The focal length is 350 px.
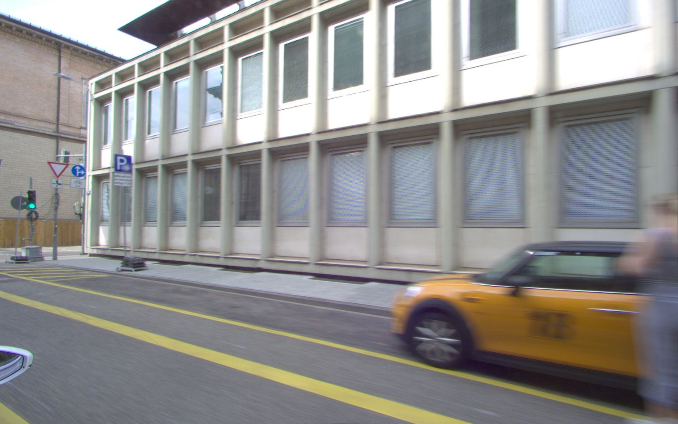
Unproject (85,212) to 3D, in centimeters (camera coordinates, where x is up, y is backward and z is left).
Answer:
(33, -1941, 1418)

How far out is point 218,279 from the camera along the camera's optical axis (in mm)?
9748

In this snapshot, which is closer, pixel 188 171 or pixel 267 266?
pixel 267 266

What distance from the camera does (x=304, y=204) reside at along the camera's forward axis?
1085cm

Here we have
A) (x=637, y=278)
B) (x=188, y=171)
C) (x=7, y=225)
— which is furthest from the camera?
(x=7, y=225)

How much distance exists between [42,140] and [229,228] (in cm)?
3019

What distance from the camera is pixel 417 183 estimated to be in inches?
354

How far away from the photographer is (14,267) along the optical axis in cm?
1235

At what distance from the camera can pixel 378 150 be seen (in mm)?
9302

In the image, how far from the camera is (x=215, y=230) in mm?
12930

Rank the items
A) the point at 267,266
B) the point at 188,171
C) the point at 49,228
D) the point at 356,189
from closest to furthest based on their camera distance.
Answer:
the point at 356,189, the point at 267,266, the point at 188,171, the point at 49,228

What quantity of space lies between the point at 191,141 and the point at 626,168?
13231 millimetres

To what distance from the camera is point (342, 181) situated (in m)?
10.2

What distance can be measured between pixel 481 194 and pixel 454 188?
62 centimetres

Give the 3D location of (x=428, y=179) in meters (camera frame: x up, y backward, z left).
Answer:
(0.96, -8.84, -2.28)

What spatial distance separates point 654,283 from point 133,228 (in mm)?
17082

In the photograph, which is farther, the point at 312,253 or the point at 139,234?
the point at 139,234

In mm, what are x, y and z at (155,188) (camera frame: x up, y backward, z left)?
(1246, -15128, 8019)

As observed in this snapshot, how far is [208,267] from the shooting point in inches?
483

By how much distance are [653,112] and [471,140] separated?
3.29 metres

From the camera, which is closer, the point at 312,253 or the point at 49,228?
the point at 312,253

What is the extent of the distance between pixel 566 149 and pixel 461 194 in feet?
7.47

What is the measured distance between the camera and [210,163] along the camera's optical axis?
13.2m
